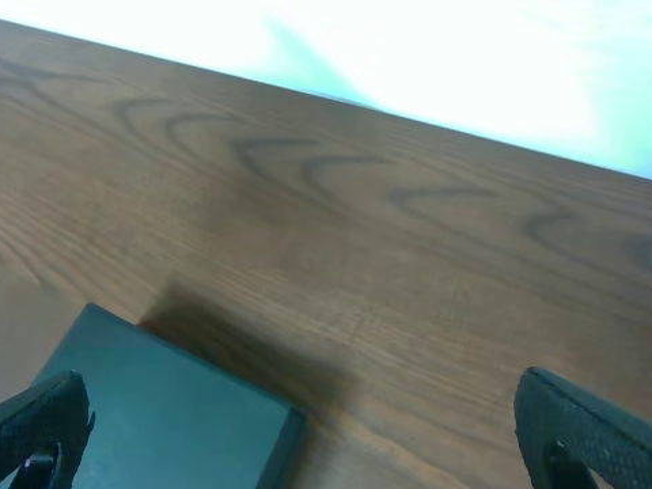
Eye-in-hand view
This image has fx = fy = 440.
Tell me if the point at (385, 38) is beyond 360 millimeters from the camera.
Yep.

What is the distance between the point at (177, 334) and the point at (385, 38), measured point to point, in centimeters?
37.1 centimeters.

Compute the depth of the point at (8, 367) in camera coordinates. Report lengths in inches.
17.2 inches.

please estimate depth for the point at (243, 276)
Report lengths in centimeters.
45.5 centimeters.

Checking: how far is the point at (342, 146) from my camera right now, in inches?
20.3 inches.

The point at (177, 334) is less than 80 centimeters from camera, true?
Yep.

